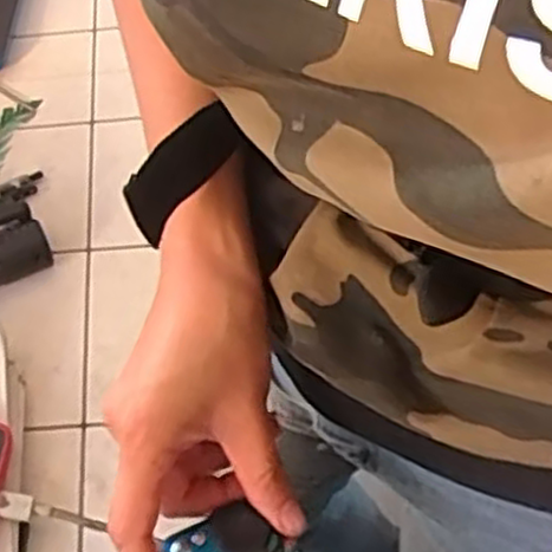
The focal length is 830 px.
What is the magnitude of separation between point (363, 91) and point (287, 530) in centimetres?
19.6

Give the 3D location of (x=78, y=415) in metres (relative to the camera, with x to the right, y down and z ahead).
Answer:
(-0.109, 0.076, 0.460)

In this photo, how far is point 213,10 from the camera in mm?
227

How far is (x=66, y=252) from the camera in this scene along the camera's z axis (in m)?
0.515

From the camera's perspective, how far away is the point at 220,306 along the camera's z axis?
33.7 centimetres

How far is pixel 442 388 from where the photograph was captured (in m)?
0.324

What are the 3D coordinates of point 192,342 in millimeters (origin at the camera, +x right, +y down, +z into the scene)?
(-34, 25, 335)

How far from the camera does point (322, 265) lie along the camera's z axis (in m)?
0.337

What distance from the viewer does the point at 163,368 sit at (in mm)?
334

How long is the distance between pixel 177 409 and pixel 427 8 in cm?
19.6

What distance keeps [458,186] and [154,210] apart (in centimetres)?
14.5

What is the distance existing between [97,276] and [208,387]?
0.667 feet

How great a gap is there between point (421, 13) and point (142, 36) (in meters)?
0.198

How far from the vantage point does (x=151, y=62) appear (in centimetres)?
35.5

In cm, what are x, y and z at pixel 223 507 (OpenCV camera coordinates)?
(-2.4, 9.5, 36.7)

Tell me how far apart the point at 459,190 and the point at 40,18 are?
1.830 ft

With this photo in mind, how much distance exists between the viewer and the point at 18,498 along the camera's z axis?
40.4 cm

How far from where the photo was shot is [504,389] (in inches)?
12.19
